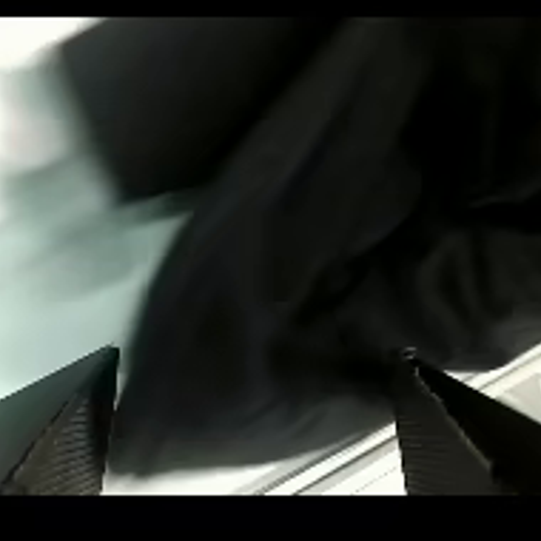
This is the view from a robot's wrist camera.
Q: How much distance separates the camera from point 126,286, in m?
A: Point 126,286 sits about 0.189 m away.
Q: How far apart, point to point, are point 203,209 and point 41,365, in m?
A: Approximately 0.061 m.
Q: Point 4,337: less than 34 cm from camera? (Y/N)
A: Y
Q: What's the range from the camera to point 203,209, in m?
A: About 0.193 m from the camera.
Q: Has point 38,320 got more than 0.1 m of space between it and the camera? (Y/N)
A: Y
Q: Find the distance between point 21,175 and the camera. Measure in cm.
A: The camera is 15.5 cm from point 21,175.
